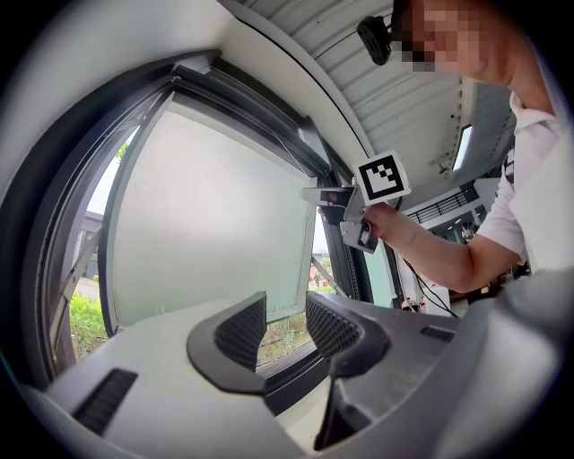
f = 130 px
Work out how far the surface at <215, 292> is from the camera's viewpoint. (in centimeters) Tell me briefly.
40.9 centimeters from the camera.
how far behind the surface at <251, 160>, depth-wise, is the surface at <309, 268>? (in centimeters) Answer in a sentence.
I'd say 16.5 centimeters.
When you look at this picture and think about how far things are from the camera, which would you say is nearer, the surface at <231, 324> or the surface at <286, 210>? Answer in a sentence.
That would be the surface at <231, 324>.
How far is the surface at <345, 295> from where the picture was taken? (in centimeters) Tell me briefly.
Maybe 53.1 centimeters.
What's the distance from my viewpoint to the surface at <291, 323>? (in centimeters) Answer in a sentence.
It's about 58.5 centimeters away.
